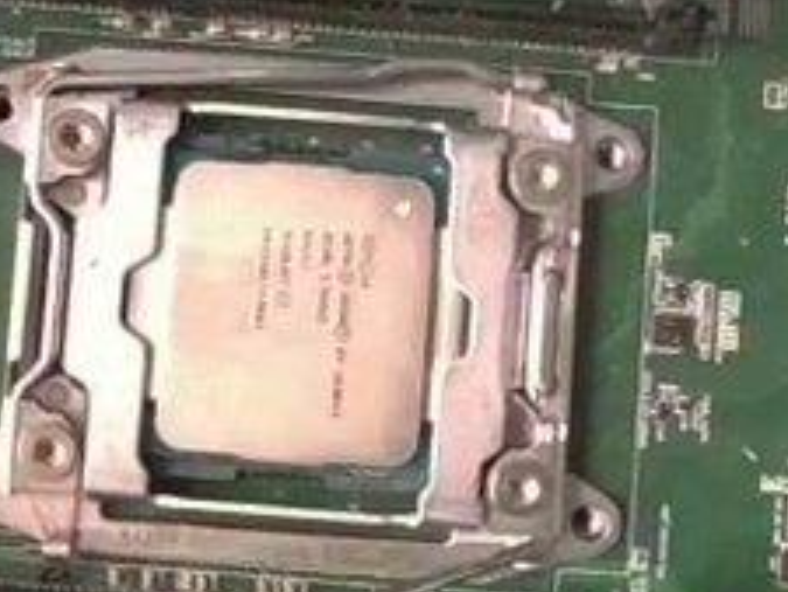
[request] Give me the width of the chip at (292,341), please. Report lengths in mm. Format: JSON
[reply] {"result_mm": 39}
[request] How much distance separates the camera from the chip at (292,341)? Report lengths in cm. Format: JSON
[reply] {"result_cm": 20.5}
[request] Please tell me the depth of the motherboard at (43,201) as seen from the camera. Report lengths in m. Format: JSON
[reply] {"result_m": 0.209}
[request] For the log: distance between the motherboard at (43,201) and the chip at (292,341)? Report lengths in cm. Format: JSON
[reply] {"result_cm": 4.3}
